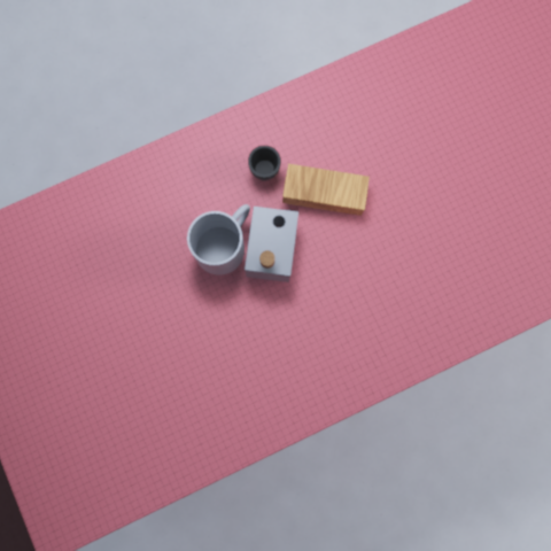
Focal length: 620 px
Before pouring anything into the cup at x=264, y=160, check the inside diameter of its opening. Roughly 44 mm
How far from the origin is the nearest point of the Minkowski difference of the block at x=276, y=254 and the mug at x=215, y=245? Roughly 5 mm
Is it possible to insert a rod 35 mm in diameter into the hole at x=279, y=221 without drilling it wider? No
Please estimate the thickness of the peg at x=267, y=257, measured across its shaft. Roughly 23 mm
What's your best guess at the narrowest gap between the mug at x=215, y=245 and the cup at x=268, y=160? Roughly 52 mm
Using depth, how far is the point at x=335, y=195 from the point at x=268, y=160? Roughly 131 mm
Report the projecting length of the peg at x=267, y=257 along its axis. Roughly 25 mm
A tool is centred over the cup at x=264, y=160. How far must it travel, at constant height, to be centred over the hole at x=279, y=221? Roughly 106 mm
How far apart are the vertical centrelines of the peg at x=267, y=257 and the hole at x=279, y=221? Roughly 63 mm
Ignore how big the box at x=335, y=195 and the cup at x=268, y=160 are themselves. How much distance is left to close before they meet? Roughly 11 mm
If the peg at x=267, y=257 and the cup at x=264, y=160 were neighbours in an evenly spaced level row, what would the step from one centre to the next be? Roughly 165 mm
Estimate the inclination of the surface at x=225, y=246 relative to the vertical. Roughly 90 degrees
